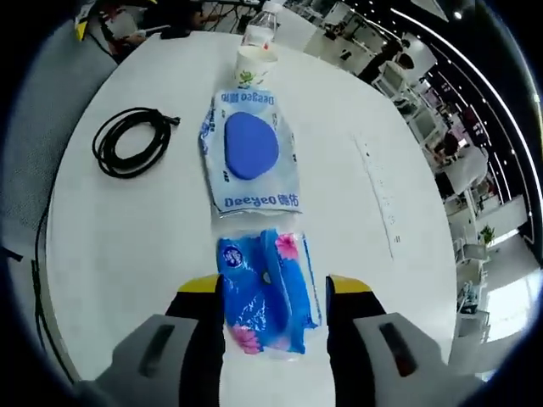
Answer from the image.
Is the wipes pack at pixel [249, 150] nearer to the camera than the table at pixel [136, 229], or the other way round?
table
